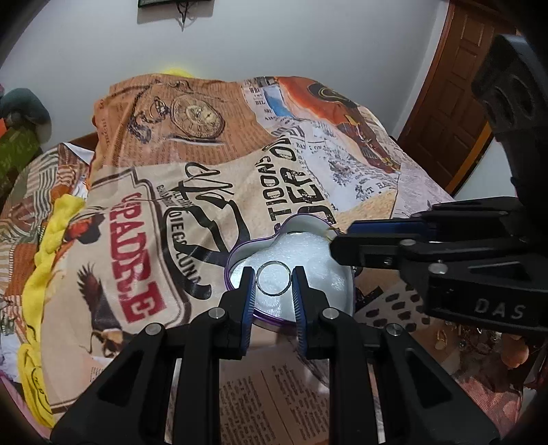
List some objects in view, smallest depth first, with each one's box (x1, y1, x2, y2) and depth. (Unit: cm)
heart-shaped box: [224, 214, 355, 334], 18.2 cm
newspaper print blanket: [42, 74, 451, 418], 32.5 cm

